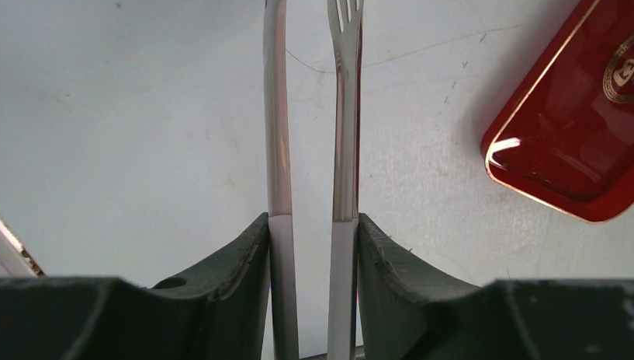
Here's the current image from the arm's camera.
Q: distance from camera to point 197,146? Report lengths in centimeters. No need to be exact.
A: 24 cm
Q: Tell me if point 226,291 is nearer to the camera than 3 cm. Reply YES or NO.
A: NO
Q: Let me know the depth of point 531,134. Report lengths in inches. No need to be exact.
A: 10 in
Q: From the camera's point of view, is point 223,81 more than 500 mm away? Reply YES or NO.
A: NO
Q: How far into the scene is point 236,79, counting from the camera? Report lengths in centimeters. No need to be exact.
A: 22 cm
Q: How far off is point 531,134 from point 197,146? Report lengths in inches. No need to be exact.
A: 10 in
